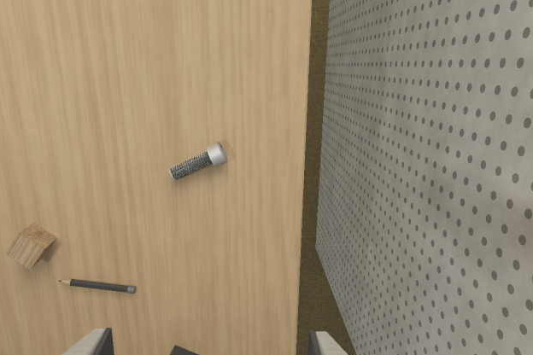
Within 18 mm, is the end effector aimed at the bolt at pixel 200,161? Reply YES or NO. NO
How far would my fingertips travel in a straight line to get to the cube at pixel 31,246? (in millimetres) 362 mm
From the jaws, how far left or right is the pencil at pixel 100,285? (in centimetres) 16.1 cm left
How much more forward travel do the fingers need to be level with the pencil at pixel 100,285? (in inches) 11.6 in
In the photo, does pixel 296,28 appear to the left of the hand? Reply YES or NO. NO
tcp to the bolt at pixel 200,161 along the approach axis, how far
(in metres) 0.282 m
